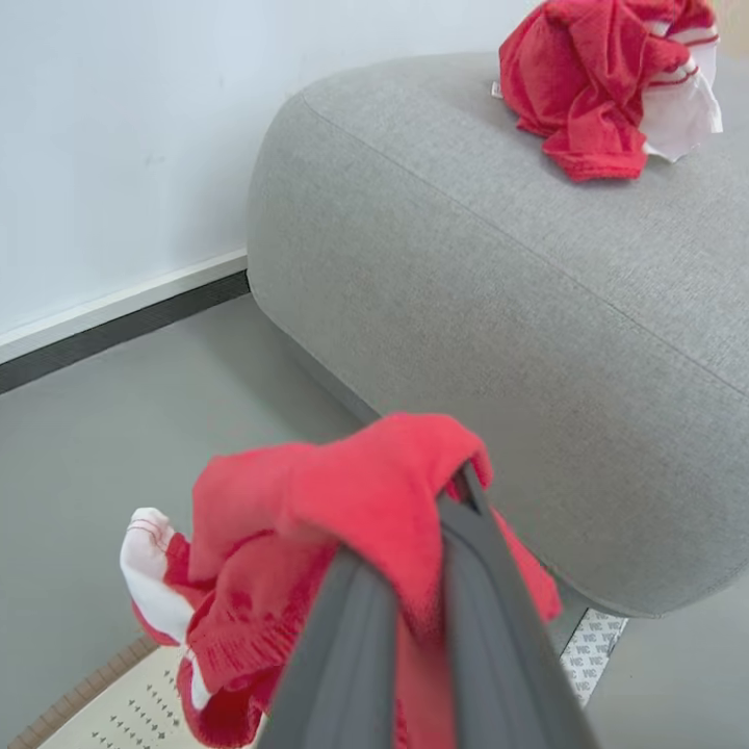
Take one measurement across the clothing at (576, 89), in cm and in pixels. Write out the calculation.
Physical size ≈ 15.2 cm
Endpoints: (503, 93), (711, 84)
Apparent size = sqrt((711 - 503)^2 + (93 - 84)^2) = 208 px
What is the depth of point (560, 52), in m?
0.35
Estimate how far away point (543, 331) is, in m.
0.35
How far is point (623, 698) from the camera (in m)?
0.49
